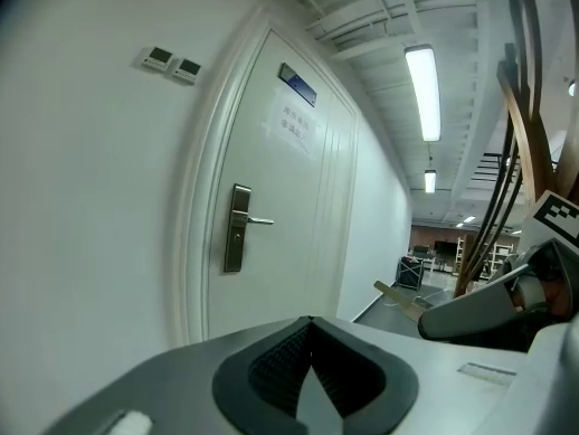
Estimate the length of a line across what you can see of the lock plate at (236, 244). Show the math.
True span ≈ 32.6 cm
Edge pixels: (231, 272), (243, 185)
Span in pixels = sqrt((243 - 231)^2 + (272 - 185)^2) = 88 px
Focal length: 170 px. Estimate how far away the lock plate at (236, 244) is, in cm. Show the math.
Depth = focal length * true span / span in pixels = 170 * 32.6 / 88 = 63.0 cm
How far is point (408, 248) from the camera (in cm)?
421.1
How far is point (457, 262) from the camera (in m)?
3.658
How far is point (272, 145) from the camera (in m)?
0.661
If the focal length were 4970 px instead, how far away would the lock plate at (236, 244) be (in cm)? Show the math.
Depth = focal length * true span / span in pixels = 4970 * 32.6 / 88 = 1841.2 cm
